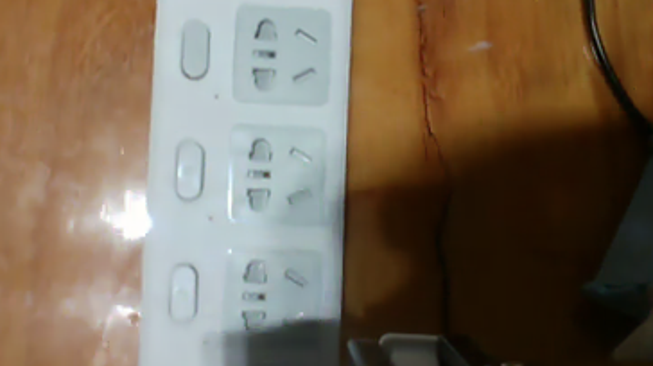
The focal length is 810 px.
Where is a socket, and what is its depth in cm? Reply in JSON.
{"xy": [282, 58], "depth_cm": 28.5}
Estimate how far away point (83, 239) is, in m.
0.310
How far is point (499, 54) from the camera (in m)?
0.319
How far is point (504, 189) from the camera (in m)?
0.315
